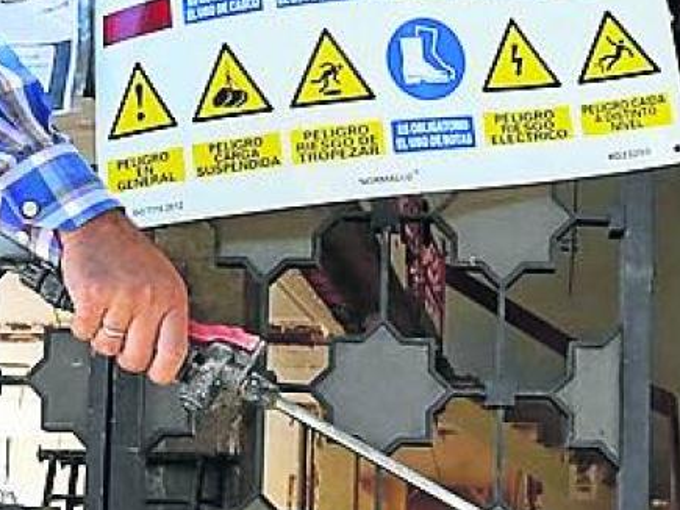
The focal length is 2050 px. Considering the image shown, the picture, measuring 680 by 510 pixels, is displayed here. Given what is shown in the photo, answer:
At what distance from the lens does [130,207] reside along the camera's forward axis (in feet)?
10.2

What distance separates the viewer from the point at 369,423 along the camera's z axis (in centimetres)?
305

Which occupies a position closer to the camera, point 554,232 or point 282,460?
point 554,232

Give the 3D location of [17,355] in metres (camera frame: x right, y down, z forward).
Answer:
(-1.22, 0.38, 7.76)

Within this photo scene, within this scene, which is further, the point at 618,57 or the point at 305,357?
the point at 305,357

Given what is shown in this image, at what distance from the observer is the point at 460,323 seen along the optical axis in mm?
11839

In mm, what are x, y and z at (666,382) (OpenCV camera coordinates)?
(2278, 884, 14519)

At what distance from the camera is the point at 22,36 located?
10.6ft

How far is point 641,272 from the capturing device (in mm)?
2991

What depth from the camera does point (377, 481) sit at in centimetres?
355

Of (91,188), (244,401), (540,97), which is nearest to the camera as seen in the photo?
(91,188)

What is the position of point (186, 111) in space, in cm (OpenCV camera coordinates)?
(-23, -22, 309)

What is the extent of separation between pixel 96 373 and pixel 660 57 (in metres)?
0.96

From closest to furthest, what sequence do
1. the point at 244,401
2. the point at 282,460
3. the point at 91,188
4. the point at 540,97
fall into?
1. the point at 91,188
2. the point at 244,401
3. the point at 540,97
4. the point at 282,460

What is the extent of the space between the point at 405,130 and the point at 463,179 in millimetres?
112

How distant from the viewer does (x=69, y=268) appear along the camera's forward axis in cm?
208

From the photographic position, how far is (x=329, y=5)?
3.06 meters

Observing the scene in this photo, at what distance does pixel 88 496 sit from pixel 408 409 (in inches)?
19.2

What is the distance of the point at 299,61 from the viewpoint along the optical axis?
305 cm

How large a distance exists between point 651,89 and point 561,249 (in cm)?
70

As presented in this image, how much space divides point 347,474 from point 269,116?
640cm

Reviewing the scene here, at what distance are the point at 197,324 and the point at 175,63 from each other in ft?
2.28

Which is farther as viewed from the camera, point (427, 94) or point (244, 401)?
point (427, 94)
